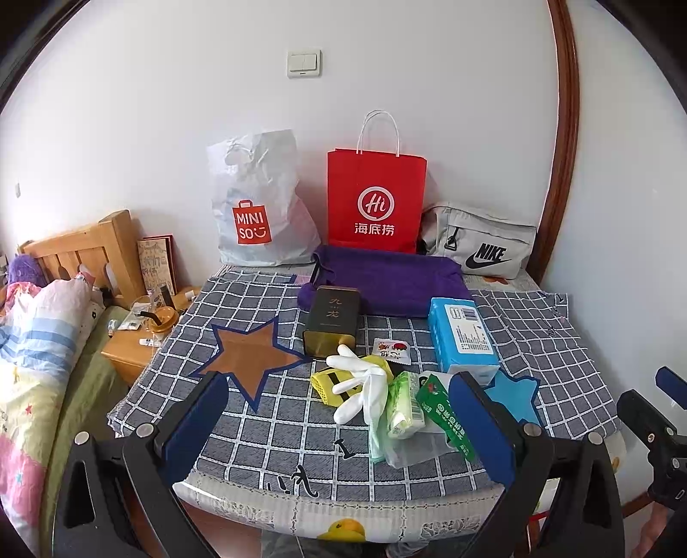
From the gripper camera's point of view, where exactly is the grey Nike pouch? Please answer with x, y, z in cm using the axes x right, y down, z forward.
(36.5, -13.8, 59.8)
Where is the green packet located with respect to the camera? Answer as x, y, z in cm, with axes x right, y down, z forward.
(12.8, 14.5, 27.3)
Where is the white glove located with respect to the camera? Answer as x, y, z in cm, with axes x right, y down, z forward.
(3.4, 10.4, 30.5)
